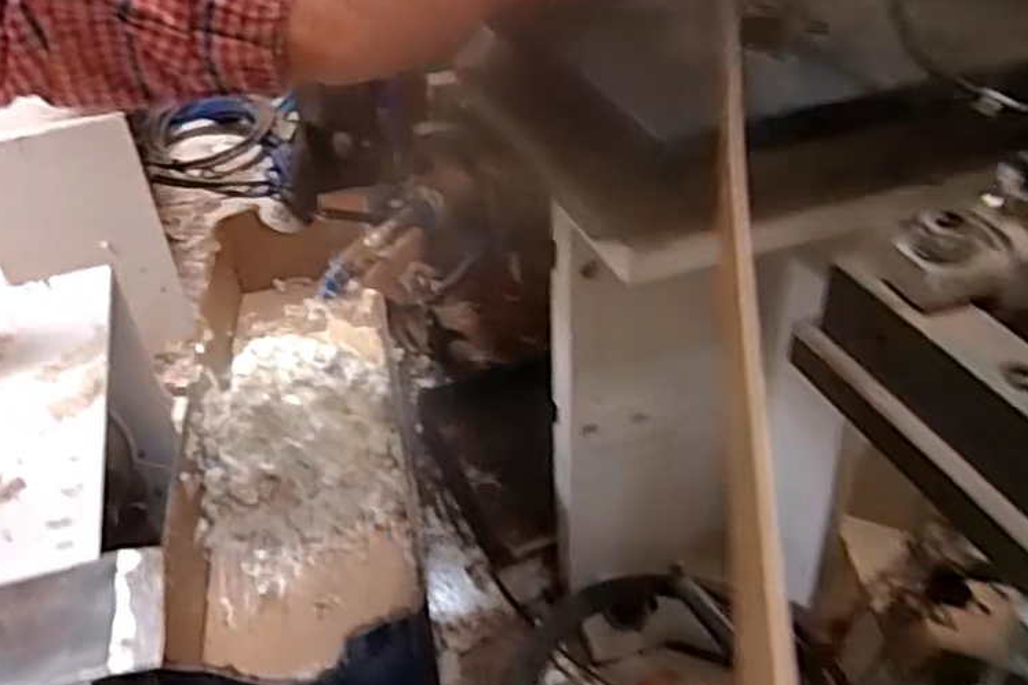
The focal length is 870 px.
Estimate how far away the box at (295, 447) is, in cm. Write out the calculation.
Endpoints: (295, 233), (295, 684)
Actual span ≈ 29.9 cm
Span in pixels = 684 - 233 = 451 px
Depth = focal length * actual span / span in pixels = 870 * 29.9 / 451 = 57.7 cm
